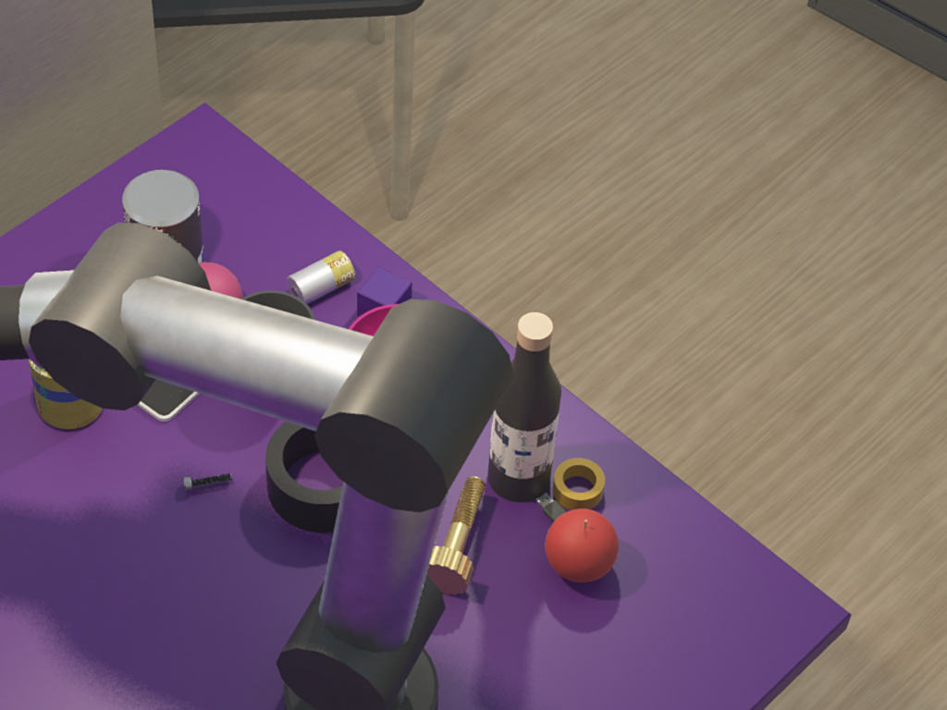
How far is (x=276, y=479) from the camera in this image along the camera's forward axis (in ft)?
6.697

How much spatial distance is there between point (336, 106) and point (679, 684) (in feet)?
5.692

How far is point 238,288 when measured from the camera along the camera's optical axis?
7.121 ft

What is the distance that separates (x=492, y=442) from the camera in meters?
2.055

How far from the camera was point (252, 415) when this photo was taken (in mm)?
2143

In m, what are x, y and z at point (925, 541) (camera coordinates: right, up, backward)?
(0.625, -0.258, -3.072)

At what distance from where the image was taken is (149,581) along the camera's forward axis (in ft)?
6.642

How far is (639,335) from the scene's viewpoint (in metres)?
3.271

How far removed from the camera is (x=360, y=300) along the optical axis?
2.200m

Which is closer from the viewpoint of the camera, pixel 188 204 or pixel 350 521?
pixel 350 521

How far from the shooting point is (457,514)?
2.048 m

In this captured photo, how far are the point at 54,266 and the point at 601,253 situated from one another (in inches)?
50.40

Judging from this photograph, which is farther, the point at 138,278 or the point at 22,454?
the point at 22,454

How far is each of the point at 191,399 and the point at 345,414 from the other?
0.655 meters

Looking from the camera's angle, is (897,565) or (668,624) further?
(897,565)

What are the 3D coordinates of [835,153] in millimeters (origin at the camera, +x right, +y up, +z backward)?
(573, 320, -3514)

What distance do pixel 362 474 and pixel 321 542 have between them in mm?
504

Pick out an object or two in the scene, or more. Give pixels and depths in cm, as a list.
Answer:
- battery [321,277]: 221.2 cm
- plug [550,507]: 208.5 cm
